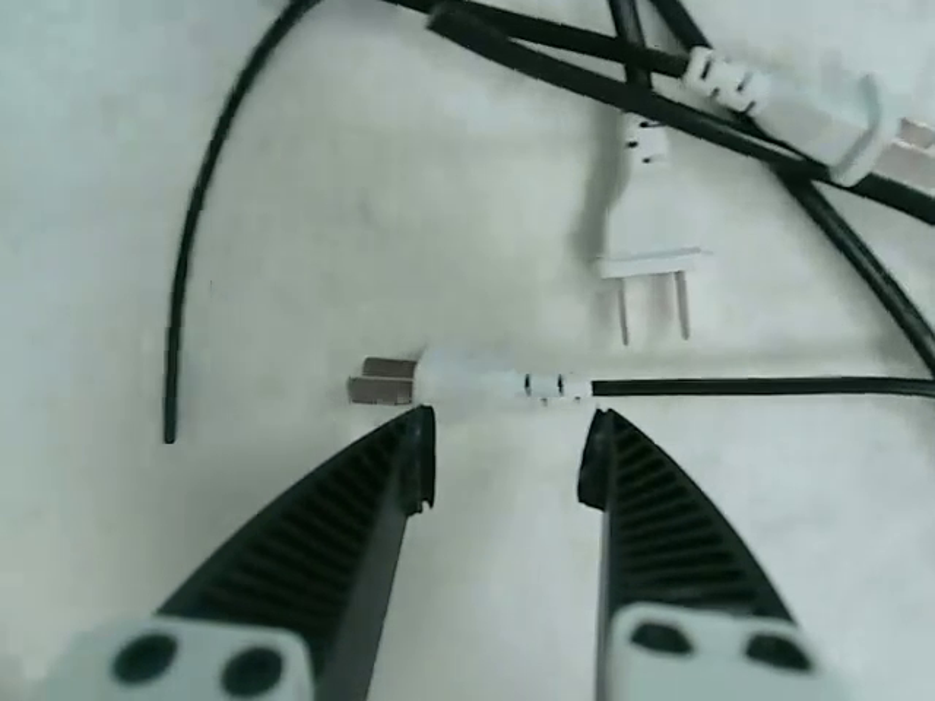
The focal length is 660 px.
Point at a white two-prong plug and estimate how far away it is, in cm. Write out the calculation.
Position in the image: (647, 232)
Edge pixels: (606, 225), (688, 239)
Size in the image = sqrt((688 - 606)^2 + (239 - 225)^2) = 83 px
Physical size: about 1.9 cm
Distance = focal length * physical size / size in the image = 660 * 1.9 / 83 = 15.1 cm
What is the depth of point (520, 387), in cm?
15.4
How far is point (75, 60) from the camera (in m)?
0.174
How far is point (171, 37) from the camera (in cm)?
16.7
